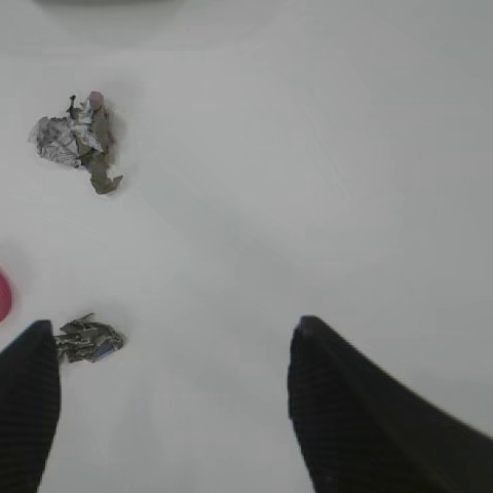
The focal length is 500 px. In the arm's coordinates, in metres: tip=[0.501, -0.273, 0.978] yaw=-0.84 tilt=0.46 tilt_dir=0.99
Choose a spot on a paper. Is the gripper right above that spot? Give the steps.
Paper: at (76, 139)
Spot straight below the gripper: (203, 273)
Offset right in the image ≈ -0.079 m
Offset up in the image ≈ 0.084 m
Image right, in the arm's axes = (cos(yaw), sin(yaw)) = (cos(-0.84), sin(-0.84)) = (0.667, -0.745)
Image up, in the arm's axes = (-sin(yaw), cos(yaw)) = (0.745, 0.667)
Move = offset right * image right + offset up * image up = -0.079 * (0.667, -0.745) + 0.084 * (0.745, 0.667) = (0.010, 0.115) m
Goal = tip + move = (0.501, -0.273) + (0.010, 0.115) = (0.511, -0.158) m
Length of the move = sqrt(0.010^2 + 0.115^2) = 0.115 m
Lined up (within 0.02 m)? 0.115 >= 0.02, so no
